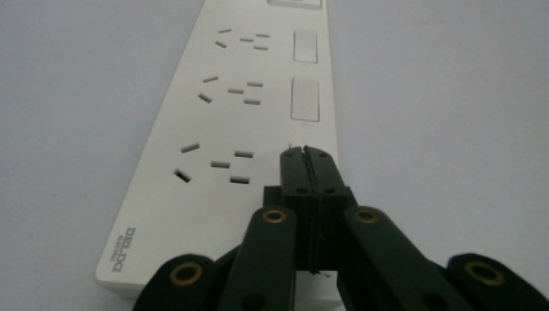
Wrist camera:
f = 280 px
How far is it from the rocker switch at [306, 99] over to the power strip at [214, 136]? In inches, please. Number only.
2.0
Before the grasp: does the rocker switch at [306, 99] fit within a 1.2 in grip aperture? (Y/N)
Y
